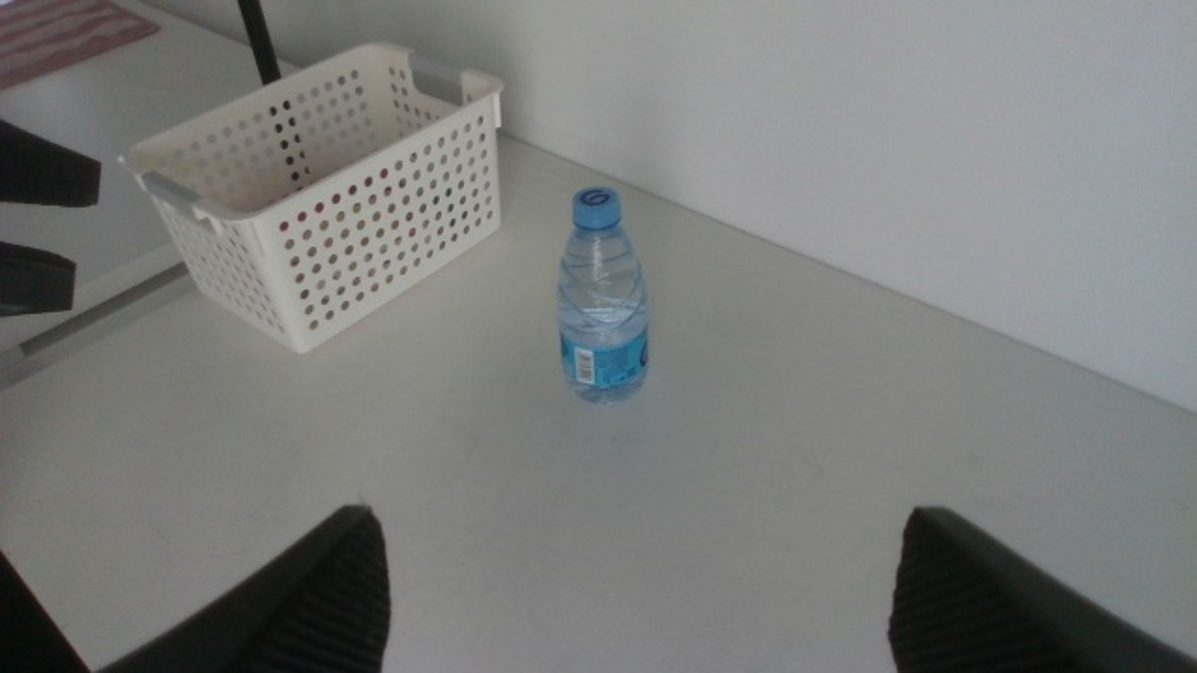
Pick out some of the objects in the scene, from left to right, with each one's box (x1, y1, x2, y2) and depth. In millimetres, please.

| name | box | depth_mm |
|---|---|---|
| red striped cloth | [0, 0, 159, 90] | 1207 |
| white plastic basket | [122, 43, 501, 353] | 624 |
| clear plastic water bottle | [557, 187, 649, 404] | 571 |

